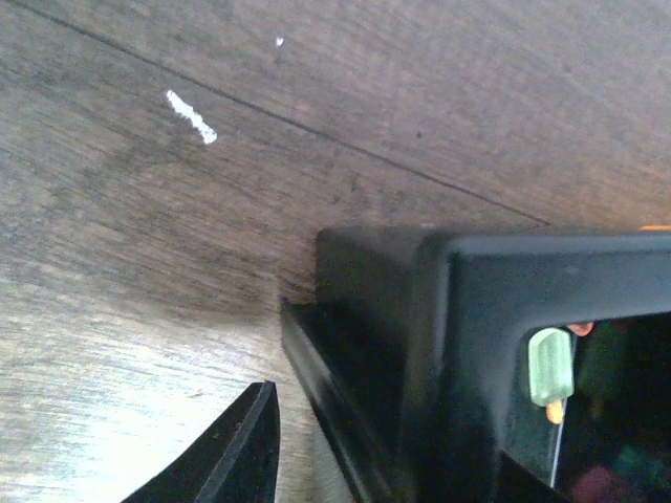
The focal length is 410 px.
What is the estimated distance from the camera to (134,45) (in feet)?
0.30

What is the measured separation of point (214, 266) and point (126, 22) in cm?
6.0

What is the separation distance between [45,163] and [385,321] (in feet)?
0.28

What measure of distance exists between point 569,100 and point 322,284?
0.334 ft

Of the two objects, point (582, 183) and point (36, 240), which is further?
point (582, 183)

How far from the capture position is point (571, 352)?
14.5cm

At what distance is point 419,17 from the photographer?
11.2 cm

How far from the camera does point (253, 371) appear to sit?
11.7 centimetres

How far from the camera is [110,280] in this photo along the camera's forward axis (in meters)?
0.10

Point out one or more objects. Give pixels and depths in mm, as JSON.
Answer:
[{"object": "black bin", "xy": [419, 335], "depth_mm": 54}]

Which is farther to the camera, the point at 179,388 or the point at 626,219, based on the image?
the point at 626,219

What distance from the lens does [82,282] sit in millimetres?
99

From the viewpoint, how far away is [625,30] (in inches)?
5.32

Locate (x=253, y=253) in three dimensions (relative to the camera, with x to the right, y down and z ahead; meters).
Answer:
(-0.023, -0.001, 0.111)

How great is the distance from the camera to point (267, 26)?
0.332 feet

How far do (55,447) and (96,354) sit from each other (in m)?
0.03

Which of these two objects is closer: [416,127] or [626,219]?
[416,127]

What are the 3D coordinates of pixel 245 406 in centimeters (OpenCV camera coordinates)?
(-1.8, 2.9, 7.9)
